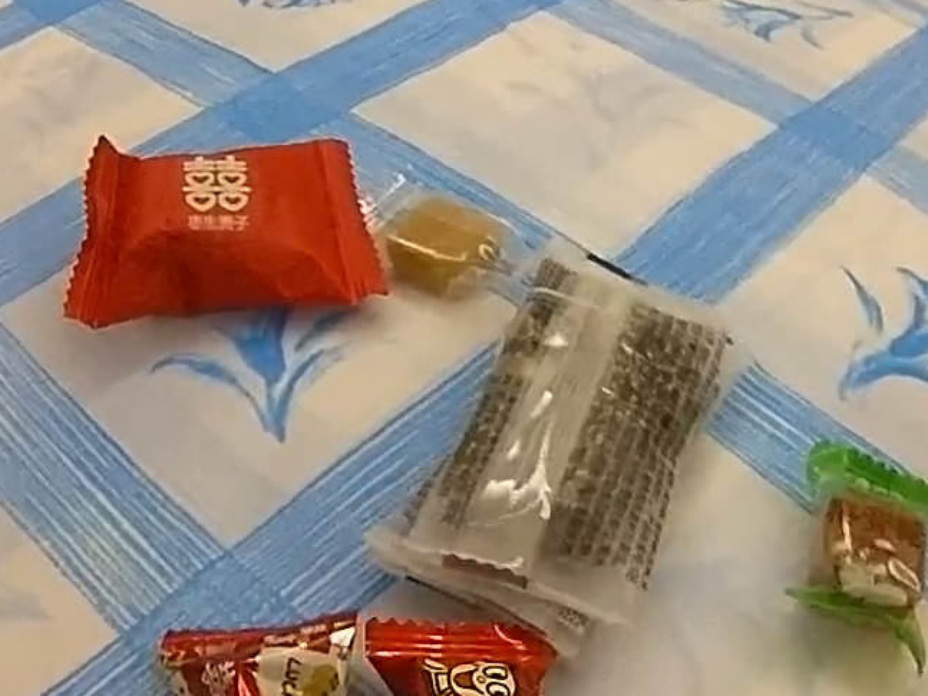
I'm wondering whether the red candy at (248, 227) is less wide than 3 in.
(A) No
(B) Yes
(B) Yes
